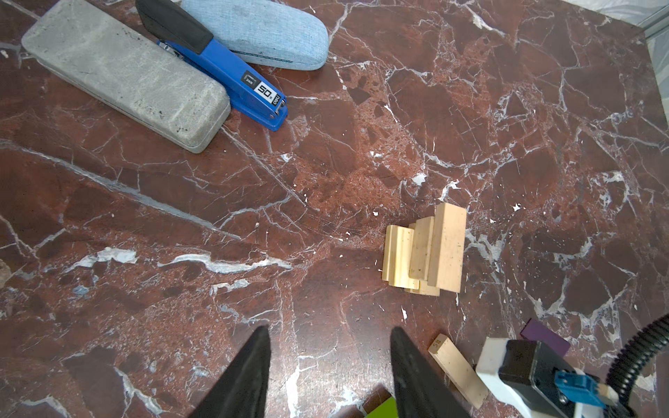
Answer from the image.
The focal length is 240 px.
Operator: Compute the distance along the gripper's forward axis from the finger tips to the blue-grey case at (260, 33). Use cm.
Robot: 24.5 cm
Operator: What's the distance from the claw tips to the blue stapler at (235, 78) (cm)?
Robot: 24.0 cm
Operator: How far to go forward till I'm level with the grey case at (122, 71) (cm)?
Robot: 18.8 cm
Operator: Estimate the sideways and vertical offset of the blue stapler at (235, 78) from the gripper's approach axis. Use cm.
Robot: 9.4 cm left, 9.1 cm up
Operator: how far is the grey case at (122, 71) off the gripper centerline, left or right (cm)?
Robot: 19.2 cm left
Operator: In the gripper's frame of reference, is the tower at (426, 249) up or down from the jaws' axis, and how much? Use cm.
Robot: 5.0 cm down
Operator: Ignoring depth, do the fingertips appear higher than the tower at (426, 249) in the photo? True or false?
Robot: false
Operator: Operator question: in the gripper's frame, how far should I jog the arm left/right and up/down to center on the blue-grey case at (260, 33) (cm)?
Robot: 7.4 cm left, 13.2 cm up
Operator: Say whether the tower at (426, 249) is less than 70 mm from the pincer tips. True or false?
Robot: false
